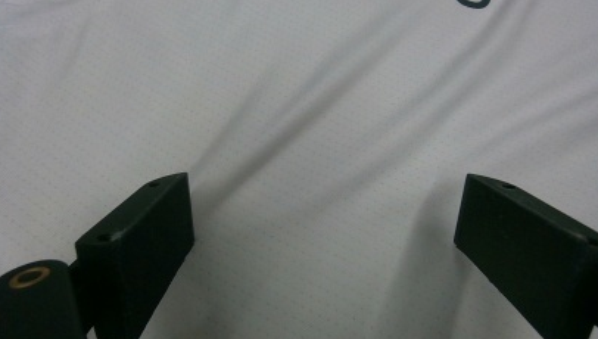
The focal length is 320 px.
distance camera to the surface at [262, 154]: 13.7 centimeters
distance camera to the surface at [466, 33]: 16.2 centimeters
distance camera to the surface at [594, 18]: 17.5 centimeters
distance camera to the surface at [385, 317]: 12.0 centimeters
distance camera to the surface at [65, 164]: 13.1 centimeters
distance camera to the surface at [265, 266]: 12.4 centimeters
